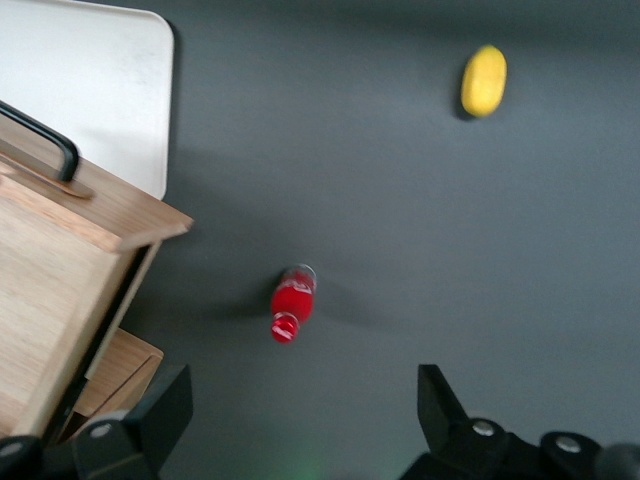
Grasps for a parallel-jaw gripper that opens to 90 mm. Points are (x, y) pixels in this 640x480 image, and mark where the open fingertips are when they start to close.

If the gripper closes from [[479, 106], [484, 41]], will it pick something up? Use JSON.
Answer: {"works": false, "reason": "finger_hits_object"}

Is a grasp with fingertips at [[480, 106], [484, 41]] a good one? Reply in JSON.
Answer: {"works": false, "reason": "finger_hits_object"}

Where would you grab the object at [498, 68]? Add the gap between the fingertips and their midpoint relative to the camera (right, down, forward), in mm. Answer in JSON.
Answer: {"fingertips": [[467, 54], [490, 116]], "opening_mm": 90, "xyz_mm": [217, -217, 536]}

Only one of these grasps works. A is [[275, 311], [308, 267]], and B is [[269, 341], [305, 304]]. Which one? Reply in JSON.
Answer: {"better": "B", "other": "finger_hits_object"}

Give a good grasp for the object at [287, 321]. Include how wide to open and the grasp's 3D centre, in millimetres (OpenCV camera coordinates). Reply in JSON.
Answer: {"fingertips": [[265, 316], [307, 327]], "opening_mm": 50, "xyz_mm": [-44, 95, 448]}

